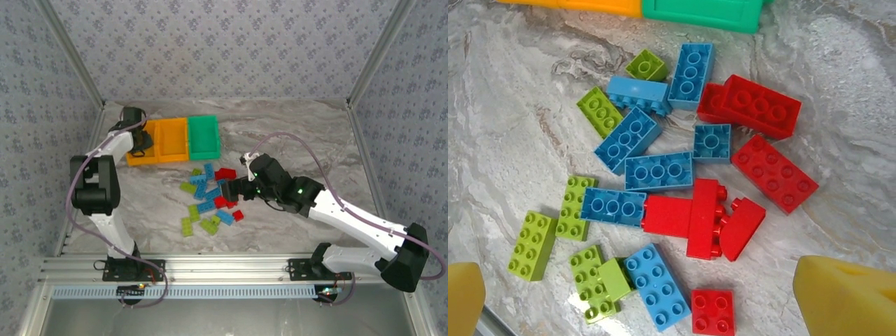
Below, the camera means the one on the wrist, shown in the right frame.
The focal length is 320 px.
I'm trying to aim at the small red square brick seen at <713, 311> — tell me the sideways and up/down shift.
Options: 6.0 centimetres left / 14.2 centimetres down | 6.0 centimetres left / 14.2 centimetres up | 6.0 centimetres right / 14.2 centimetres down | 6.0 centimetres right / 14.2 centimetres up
6.0 centimetres right / 14.2 centimetres down
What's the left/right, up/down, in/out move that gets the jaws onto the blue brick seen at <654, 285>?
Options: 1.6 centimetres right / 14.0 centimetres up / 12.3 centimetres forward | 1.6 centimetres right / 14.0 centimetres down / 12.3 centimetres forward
1.6 centimetres right / 14.0 centimetres down / 12.3 centimetres forward
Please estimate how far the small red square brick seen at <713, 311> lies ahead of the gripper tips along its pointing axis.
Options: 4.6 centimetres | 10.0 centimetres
10.0 centimetres
